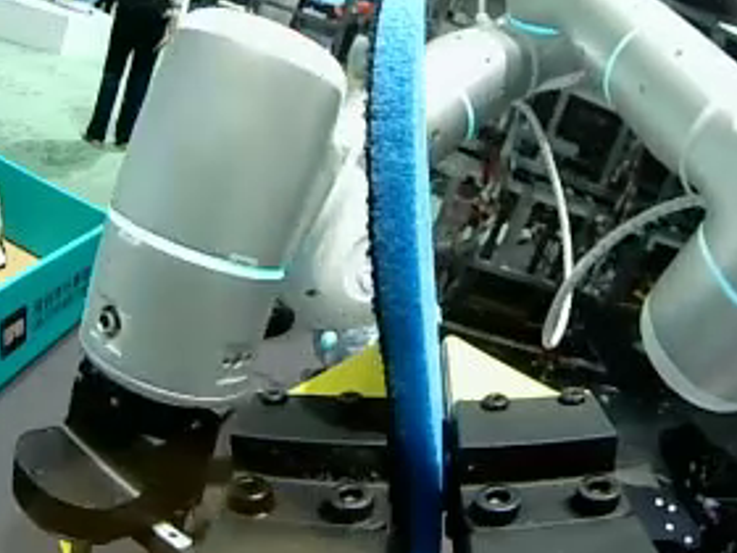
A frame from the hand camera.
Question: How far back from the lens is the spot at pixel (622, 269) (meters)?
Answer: 2.808 meters.

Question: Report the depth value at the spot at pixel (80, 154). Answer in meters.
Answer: 3.227 meters.

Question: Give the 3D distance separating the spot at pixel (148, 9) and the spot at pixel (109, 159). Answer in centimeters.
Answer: 100.0 centimeters.

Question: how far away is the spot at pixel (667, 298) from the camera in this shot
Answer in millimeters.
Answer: 328 millimeters.

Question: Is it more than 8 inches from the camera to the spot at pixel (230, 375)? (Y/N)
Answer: Y.

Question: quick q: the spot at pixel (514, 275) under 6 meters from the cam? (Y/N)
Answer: Y.

